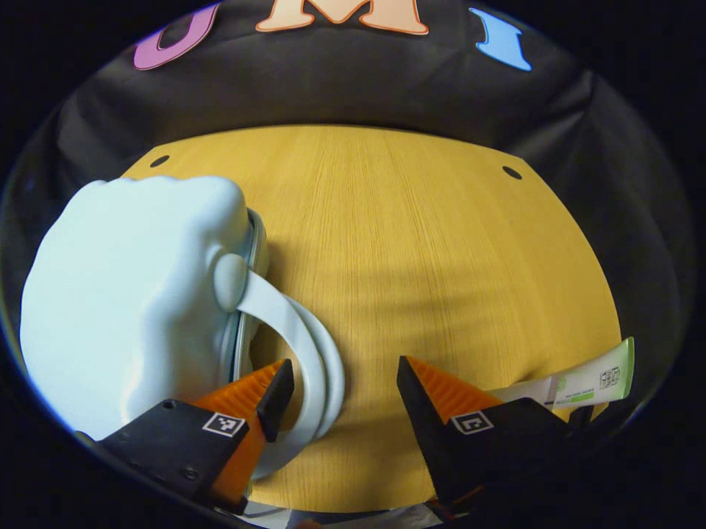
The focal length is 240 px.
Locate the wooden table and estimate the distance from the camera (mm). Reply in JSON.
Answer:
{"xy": [403, 243], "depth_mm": 317}

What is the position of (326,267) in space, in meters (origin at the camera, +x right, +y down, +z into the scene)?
(-0.032, 0.005, 0.284)

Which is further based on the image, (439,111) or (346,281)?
(439,111)

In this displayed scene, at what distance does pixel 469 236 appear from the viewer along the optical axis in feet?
1.11

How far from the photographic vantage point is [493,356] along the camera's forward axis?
0.769ft

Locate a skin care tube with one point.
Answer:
(590, 383)

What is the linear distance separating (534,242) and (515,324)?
8.25 inches

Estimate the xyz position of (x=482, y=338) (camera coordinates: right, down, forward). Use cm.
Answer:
(16.3, 10.3, 24.8)

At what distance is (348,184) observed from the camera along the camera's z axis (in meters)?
0.38

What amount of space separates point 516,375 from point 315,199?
1.355ft

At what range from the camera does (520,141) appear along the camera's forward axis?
39.7 centimetres

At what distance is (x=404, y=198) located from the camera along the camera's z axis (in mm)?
371

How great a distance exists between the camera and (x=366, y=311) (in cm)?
25.7

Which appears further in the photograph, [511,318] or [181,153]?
[181,153]

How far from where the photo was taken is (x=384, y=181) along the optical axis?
1.288 ft

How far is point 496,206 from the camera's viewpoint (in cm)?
39.7

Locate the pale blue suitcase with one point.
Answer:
(123, 294)

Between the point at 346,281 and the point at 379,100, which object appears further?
the point at 379,100

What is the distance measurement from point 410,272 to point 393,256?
3.4 cm

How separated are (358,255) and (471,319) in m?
0.17
